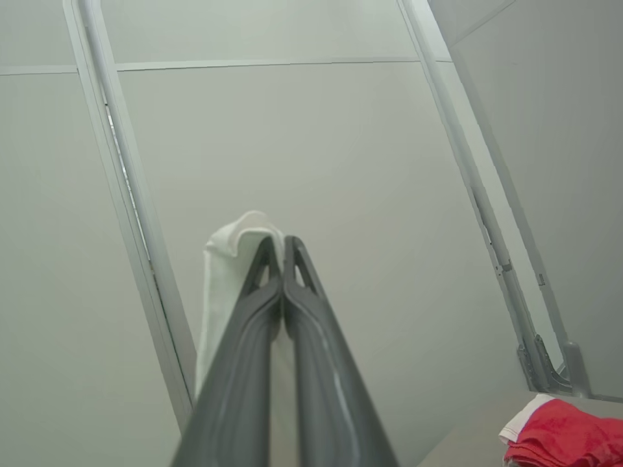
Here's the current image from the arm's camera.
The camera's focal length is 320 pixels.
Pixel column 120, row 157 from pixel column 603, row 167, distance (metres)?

1.123 m

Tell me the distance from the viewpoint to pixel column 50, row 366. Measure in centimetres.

49.7 cm

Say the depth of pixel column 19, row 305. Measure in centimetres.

48.8 cm

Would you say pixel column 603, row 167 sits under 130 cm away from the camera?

Yes

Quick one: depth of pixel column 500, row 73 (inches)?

37.2 in

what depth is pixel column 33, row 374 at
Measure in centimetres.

48.3 cm

